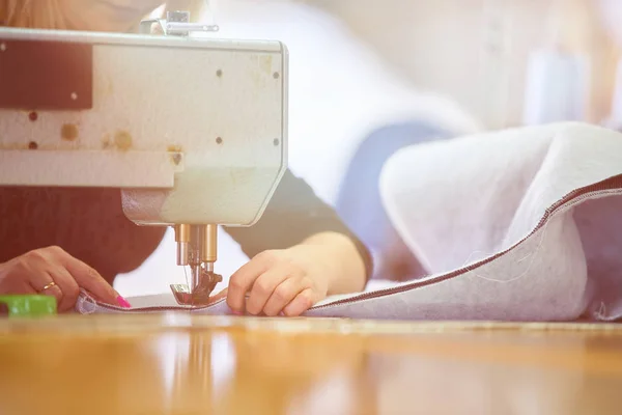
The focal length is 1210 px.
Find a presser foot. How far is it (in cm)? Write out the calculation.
Position in the image: (198, 291)
Edge pixels: (175, 300), (222, 277)
Size in the image = sqrt((222 - 175)^2 + (300 - 277)^2) = 52 px
Real size ≈ 4.0 cm
Distance from the camera = focal length * real size / size in the image = 1210 * 4.0 / 52 = 93.1 cm
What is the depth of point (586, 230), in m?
0.975
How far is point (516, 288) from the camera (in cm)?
87.7
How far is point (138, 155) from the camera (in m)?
0.863
